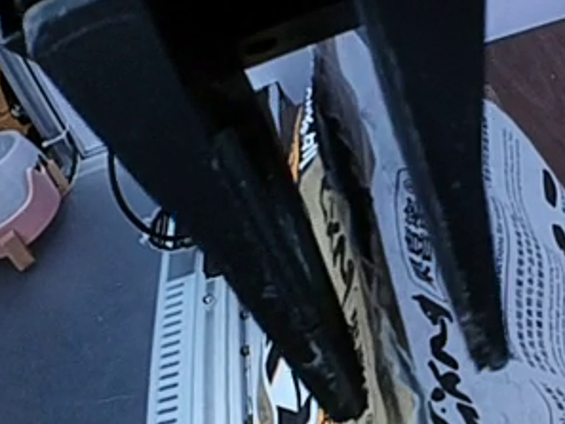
Pixel (252, 286) appears at a camera distance of 3.9 inches.
Pixel (383, 354) sits 5.1 inches from the camera.
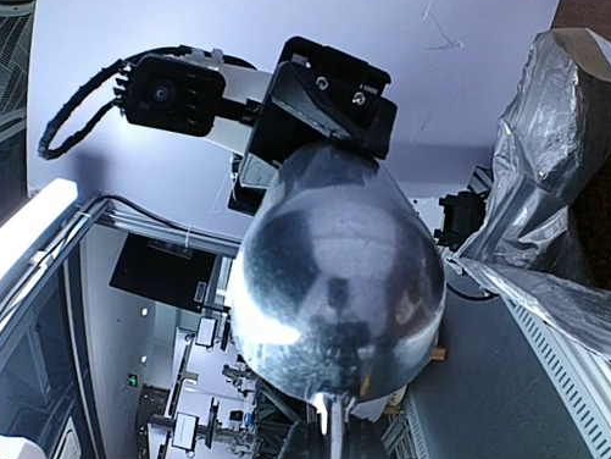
Pixel (146, 162) appears at a camera distance of 29.9 inches.
Pixel (131, 49) sits 25.8 inches from the camera.
